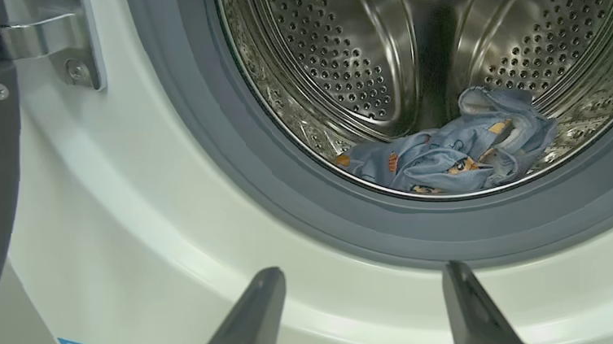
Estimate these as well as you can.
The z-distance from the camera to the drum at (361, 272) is 11.5 in.
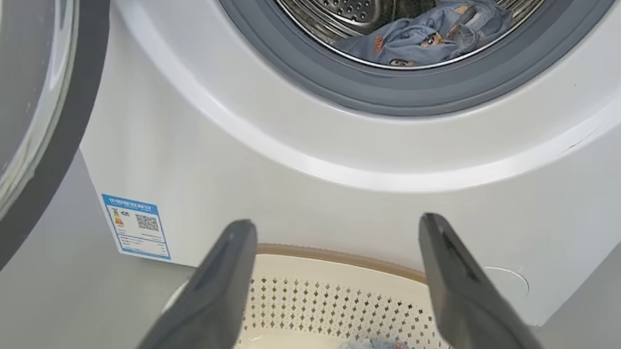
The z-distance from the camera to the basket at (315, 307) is 19.8 in.
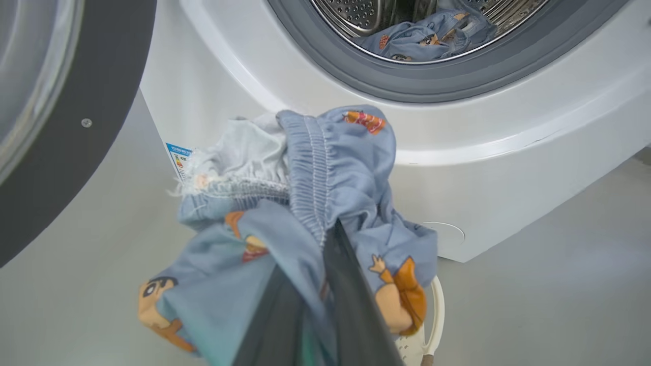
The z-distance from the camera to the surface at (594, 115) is 9.4 in.
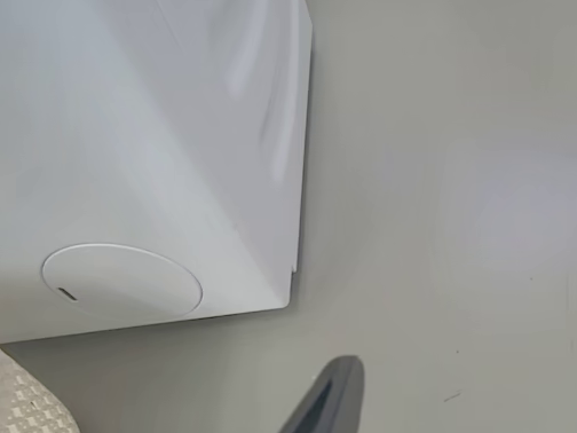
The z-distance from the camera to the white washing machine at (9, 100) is 13.3 in.
